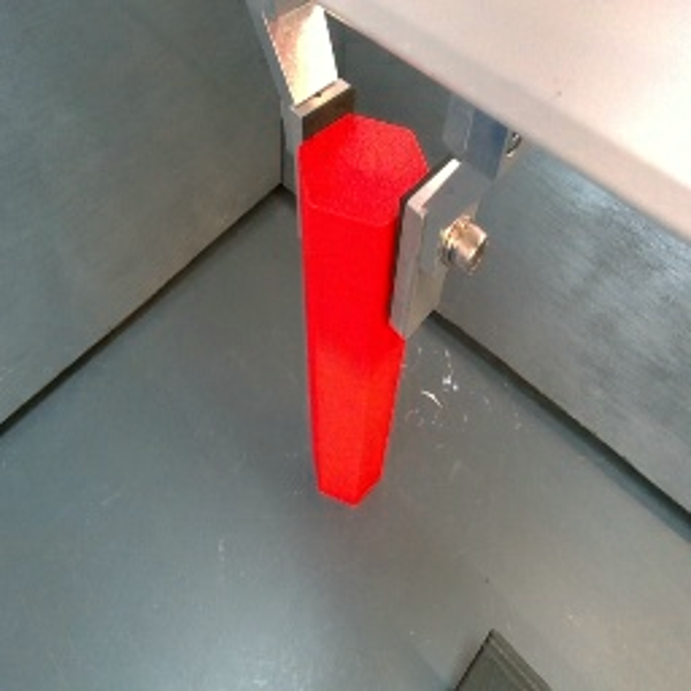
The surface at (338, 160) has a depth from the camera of 5.6 inches.
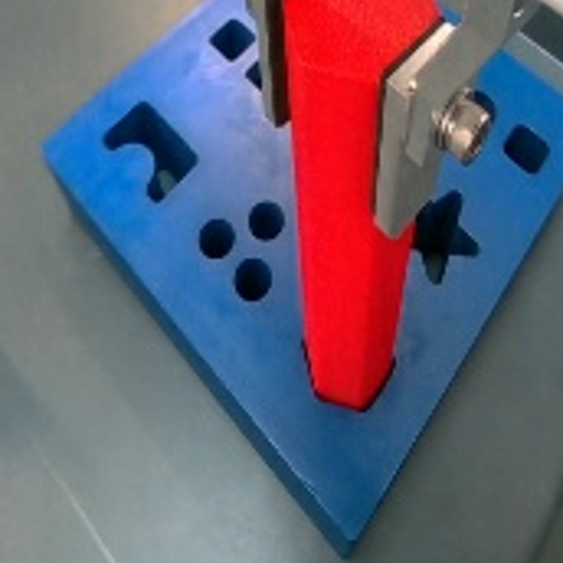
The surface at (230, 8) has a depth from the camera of 12.6 inches.
